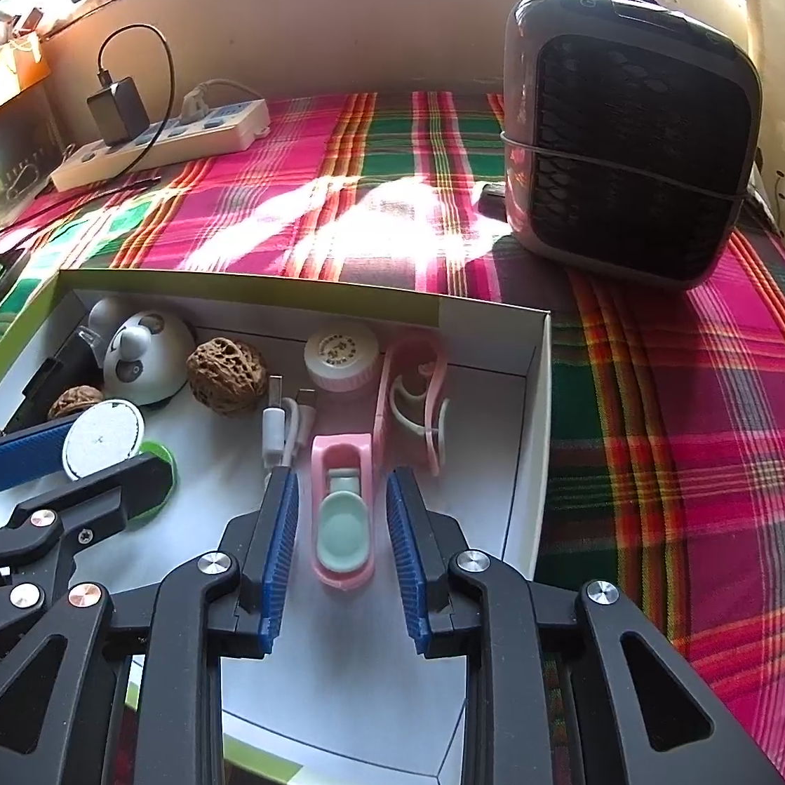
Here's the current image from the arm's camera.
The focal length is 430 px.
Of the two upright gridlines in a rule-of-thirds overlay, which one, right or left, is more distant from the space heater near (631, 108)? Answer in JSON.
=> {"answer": "left"}
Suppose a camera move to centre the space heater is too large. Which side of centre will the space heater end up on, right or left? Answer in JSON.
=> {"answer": "left"}
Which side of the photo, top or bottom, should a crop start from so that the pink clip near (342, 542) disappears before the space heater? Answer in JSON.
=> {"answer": "bottom"}
